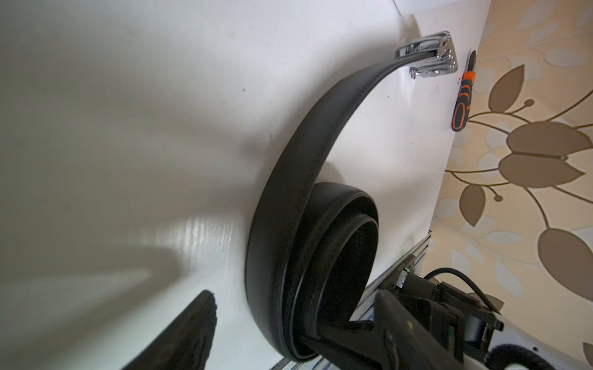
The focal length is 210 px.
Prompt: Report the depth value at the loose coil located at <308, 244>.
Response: 11.8 cm

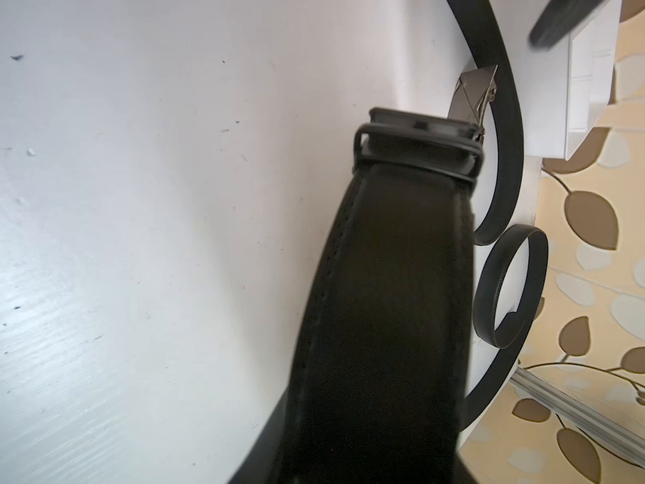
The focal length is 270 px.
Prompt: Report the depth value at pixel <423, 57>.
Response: 26.5 cm

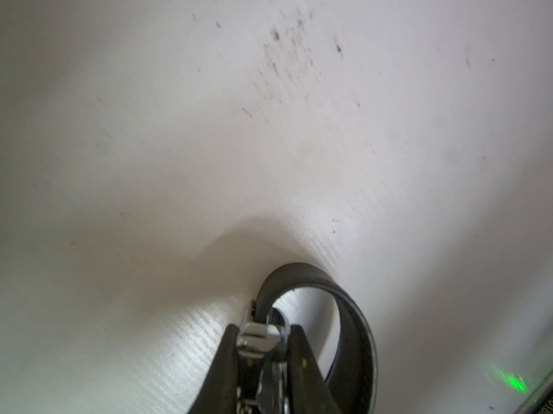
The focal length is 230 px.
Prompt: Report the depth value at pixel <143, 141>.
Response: 8.4 cm

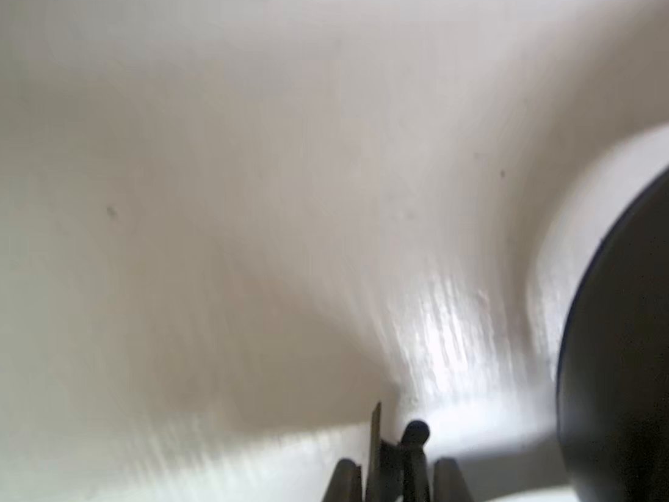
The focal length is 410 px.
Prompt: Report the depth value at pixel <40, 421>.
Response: 10.6 cm

